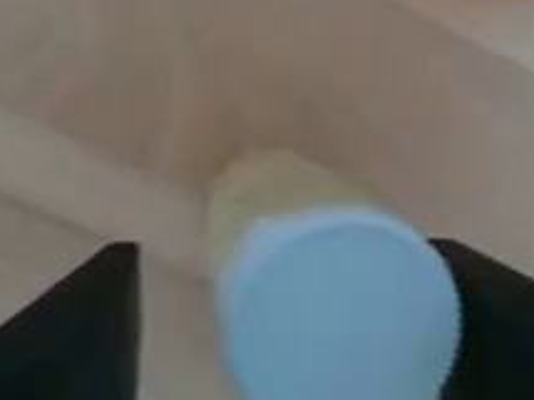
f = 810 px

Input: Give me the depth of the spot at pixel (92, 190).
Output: I'd say 14.8 cm.
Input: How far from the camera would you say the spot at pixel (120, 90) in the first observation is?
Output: It's 14.5 cm away.
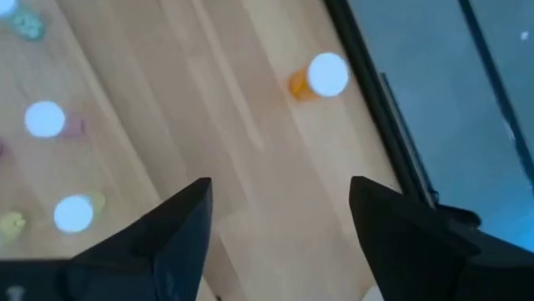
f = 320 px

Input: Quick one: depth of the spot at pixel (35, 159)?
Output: The spot at pixel (35, 159) sits about 27.4 cm away.
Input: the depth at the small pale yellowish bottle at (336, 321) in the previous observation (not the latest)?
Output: I'd say 9.0 cm.
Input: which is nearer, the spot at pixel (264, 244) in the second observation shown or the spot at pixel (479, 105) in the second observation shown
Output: The spot at pixel (264, 244) in the second observation shown is closer.
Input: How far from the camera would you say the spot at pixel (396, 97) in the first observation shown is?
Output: I'd say 15.1 cm.
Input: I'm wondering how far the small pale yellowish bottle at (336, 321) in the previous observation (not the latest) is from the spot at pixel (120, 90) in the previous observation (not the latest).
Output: Around 7.3 cm.
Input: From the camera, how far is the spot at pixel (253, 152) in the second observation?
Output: Close to 37.9 cm.
